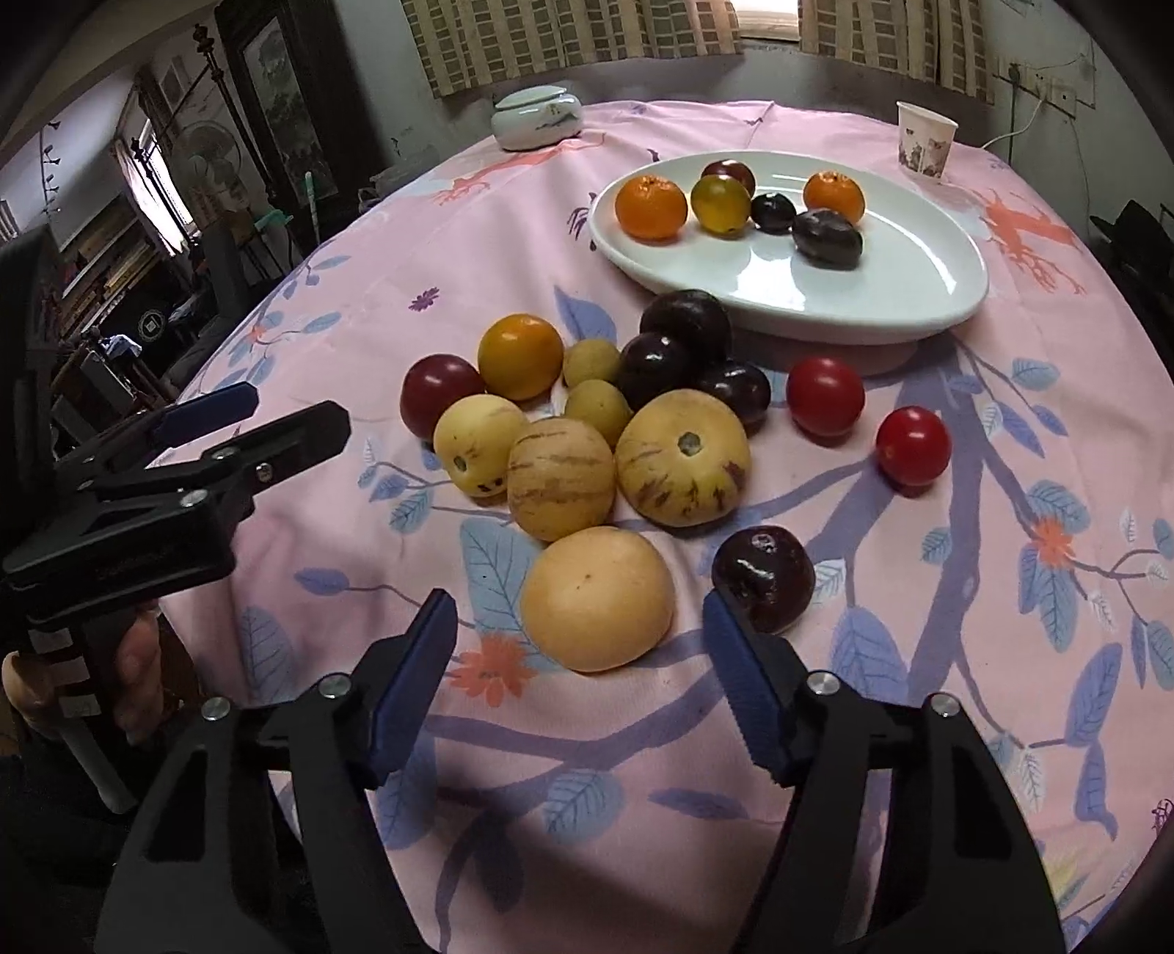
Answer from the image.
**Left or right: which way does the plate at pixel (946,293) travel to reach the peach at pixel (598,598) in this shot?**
left

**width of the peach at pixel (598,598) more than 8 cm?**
nope

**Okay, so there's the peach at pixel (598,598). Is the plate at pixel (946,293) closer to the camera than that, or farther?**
farther

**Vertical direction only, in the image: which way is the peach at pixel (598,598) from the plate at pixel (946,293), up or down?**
down

